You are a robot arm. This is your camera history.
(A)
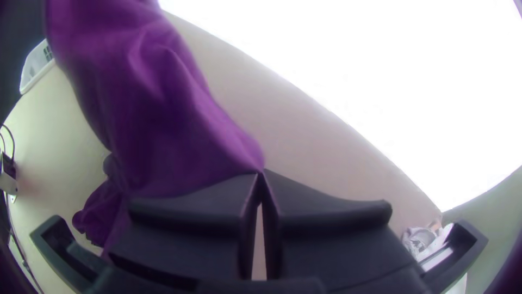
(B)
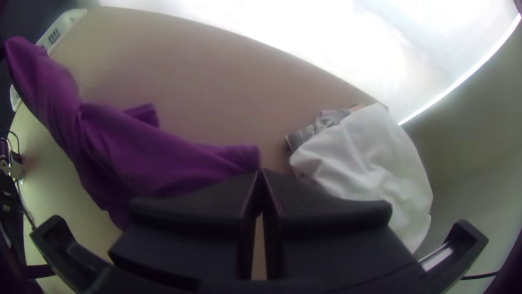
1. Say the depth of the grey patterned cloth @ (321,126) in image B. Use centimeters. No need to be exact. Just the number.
33
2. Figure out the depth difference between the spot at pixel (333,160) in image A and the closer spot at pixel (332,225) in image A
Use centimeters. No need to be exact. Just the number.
29
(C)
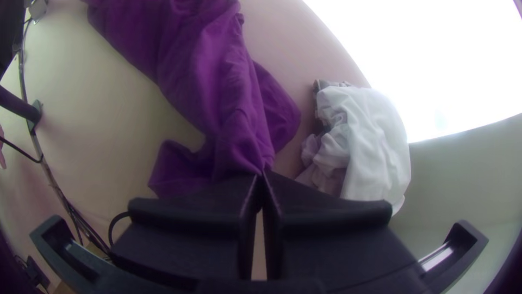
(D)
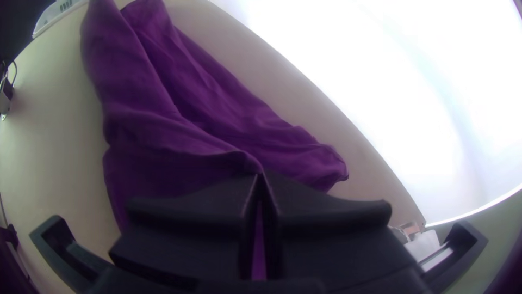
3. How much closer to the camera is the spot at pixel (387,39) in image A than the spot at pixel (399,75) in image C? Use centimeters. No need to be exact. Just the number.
19
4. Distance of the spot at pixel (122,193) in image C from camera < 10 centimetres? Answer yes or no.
no
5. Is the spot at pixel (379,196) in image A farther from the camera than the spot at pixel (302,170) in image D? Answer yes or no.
yes
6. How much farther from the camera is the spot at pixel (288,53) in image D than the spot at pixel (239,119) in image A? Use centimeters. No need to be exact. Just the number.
31
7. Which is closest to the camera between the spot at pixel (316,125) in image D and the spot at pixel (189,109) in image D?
spot at pixel (189,109) in image D
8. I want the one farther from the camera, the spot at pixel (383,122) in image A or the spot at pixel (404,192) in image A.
spot at pixel (383,122) in image A
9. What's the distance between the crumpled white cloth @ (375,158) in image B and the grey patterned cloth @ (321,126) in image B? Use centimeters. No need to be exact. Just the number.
11
